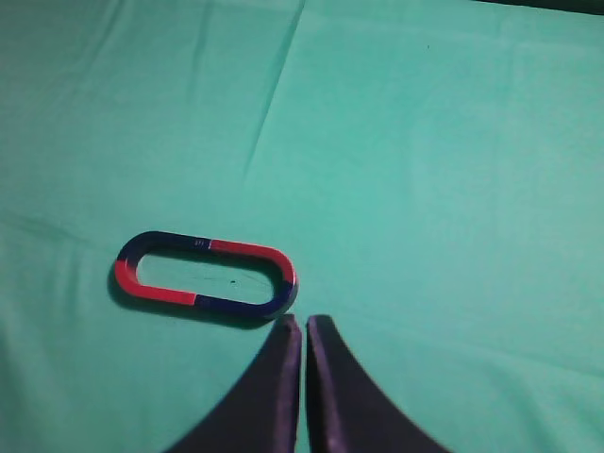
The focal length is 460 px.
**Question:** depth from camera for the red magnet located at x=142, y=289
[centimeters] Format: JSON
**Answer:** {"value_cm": 40.3}

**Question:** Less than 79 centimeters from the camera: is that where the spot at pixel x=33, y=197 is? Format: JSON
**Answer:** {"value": true}

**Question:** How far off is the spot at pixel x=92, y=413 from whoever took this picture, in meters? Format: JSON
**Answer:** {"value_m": 0.384}

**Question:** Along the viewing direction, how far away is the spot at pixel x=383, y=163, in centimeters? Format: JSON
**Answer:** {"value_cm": 45.5}

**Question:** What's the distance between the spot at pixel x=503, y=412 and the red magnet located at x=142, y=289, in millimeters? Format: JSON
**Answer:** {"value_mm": 308}

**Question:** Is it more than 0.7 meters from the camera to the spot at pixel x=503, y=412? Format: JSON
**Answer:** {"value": false}

